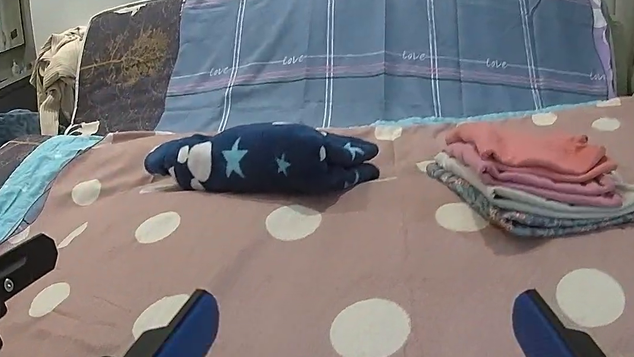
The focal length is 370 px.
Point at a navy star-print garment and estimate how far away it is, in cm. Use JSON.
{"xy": [249, 158], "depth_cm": 49.0}
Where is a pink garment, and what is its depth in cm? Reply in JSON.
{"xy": [569, 155], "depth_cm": 42.4}
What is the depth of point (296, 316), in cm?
30.9
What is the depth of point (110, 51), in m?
1.057
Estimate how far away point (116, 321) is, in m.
0.295
